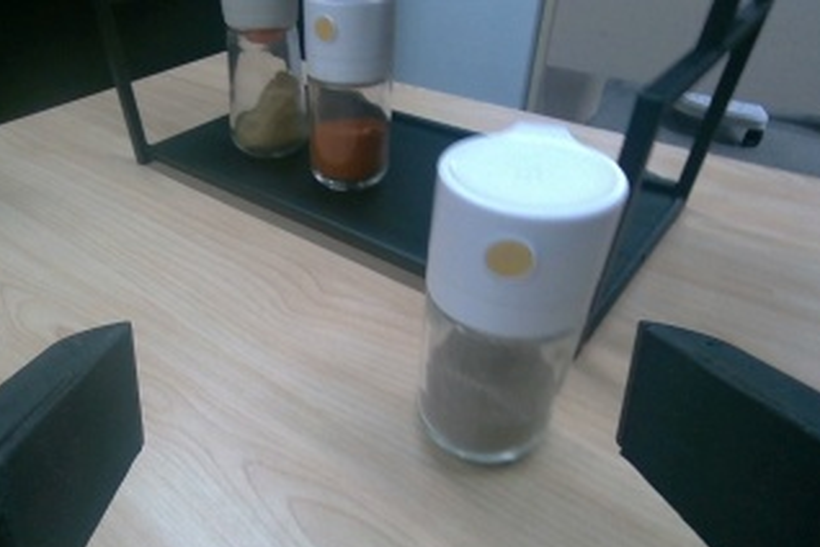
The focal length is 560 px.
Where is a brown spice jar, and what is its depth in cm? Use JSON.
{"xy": [349, 148], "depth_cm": 42.2}
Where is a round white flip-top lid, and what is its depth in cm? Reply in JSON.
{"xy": [532, 192], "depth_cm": 19.4}
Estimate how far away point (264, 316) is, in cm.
35.1
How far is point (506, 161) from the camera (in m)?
0.210
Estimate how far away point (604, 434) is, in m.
0.280
